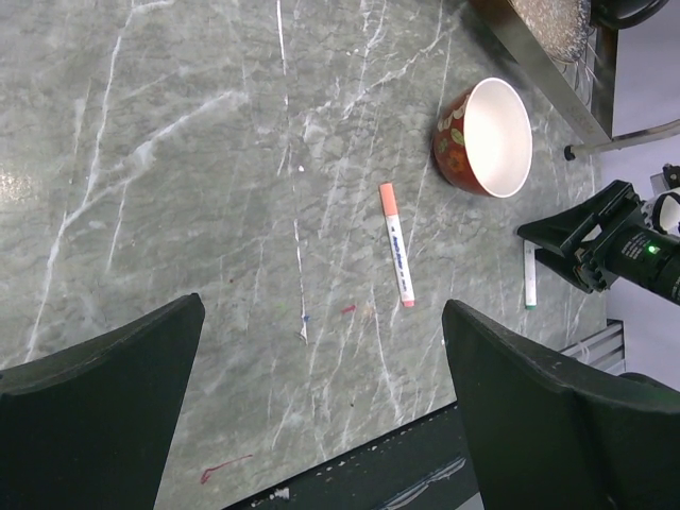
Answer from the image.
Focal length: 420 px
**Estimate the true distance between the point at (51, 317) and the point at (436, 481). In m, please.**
0.393 m

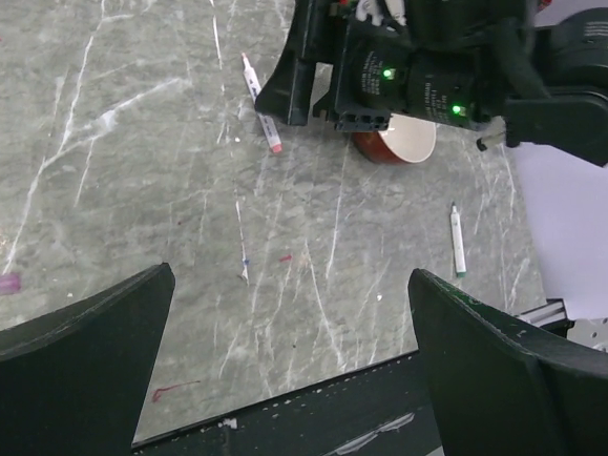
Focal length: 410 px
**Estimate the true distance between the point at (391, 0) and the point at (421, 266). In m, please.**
0.339 m

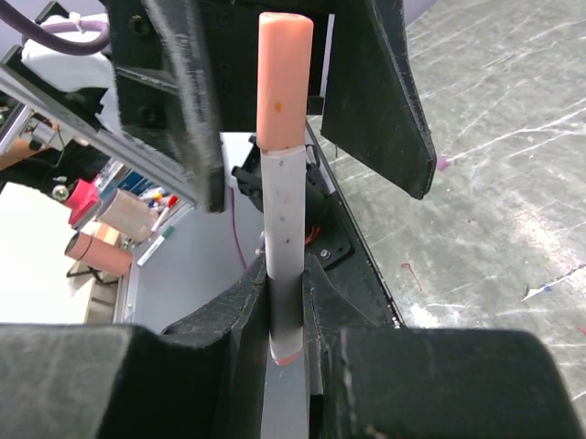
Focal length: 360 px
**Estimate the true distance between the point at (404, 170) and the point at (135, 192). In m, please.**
1.035 m

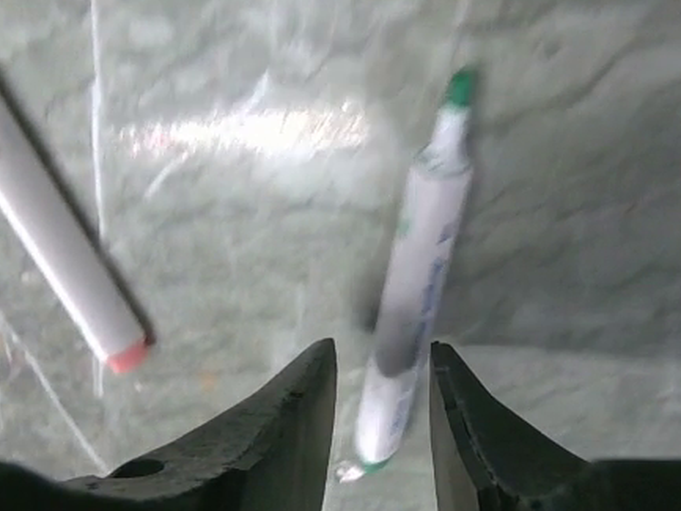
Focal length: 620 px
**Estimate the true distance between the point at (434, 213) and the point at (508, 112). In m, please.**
0.025 m

